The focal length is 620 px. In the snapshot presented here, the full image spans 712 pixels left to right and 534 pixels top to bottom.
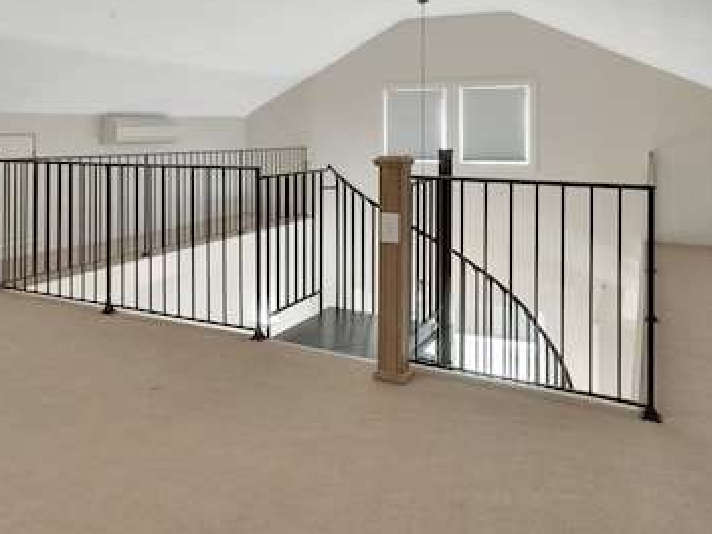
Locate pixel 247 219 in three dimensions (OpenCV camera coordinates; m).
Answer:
(-1.41, -0.63, 8.00)

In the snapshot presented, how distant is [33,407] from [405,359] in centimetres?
166

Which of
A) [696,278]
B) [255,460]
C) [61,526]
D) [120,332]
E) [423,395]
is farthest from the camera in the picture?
[696,278]

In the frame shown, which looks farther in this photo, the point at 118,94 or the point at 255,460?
the point at 118,94

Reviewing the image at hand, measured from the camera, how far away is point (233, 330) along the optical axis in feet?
12.4

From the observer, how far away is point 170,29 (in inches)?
210

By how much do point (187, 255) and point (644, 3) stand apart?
4487 millimetres

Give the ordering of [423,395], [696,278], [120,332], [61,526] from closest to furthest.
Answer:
[61,526]
[423,395]
[120,332]
[696,278]

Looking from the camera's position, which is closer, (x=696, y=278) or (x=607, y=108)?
(x=696, y=278)

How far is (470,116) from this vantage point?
25.7ft

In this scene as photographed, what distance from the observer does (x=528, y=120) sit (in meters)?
7.41

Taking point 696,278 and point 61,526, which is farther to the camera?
point 696,278

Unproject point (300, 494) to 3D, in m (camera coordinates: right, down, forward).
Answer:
(-0.18, 0.73, 2.11)

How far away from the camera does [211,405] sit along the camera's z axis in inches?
109

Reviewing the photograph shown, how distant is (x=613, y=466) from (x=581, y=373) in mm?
5950

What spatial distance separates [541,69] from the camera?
23.7ft

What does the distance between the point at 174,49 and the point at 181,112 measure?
5.60ft

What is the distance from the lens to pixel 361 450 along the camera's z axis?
7.85 feet

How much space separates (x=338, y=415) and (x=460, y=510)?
0.76m

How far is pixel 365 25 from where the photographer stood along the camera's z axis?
24.3ft

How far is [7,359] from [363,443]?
2.04 meters

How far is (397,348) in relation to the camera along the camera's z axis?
117 inches

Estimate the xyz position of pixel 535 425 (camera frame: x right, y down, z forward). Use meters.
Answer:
(0.71, 0.62, 2.58)
